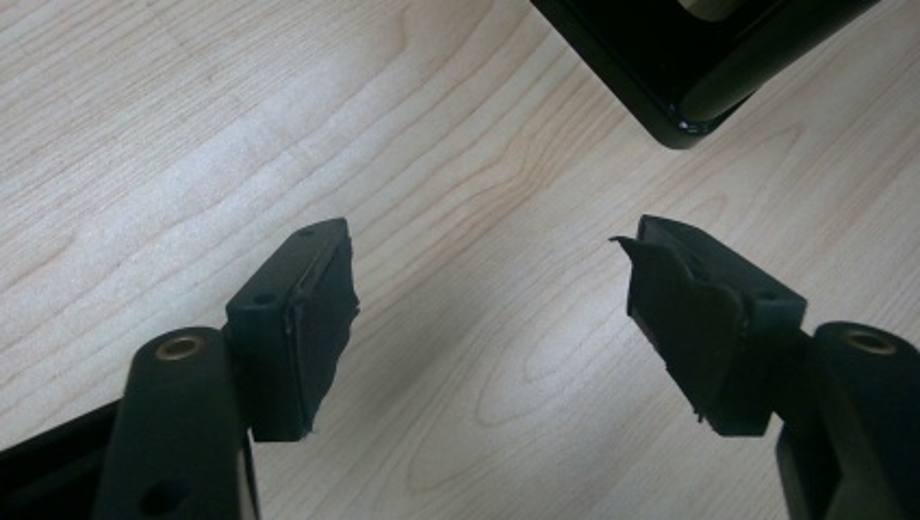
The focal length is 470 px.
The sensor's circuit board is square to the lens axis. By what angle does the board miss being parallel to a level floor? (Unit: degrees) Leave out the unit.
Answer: 12
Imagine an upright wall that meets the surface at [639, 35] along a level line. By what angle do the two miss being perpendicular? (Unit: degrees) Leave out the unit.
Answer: 2
